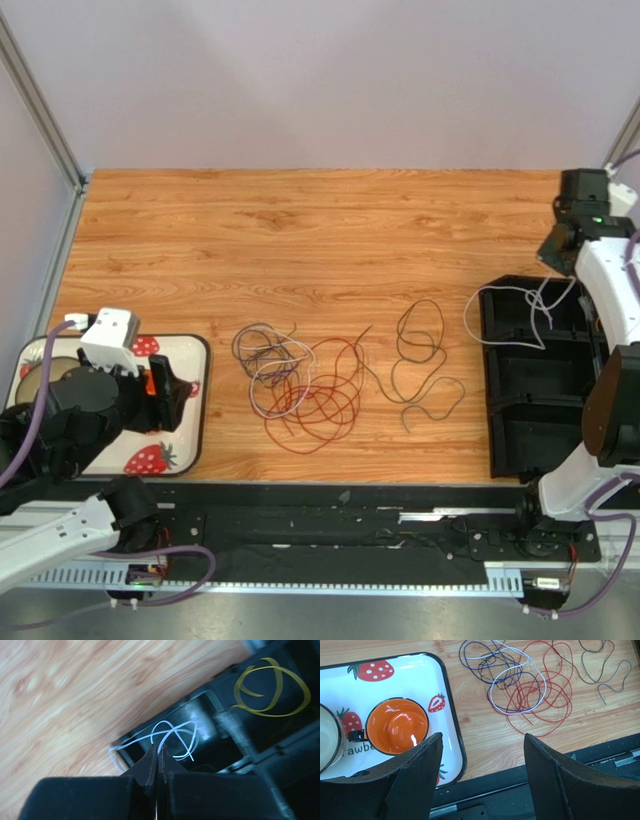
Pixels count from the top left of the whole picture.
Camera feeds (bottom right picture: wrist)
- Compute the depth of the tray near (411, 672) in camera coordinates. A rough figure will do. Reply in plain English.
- Roughly 39cm.
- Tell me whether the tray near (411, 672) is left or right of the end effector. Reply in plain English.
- That's left.
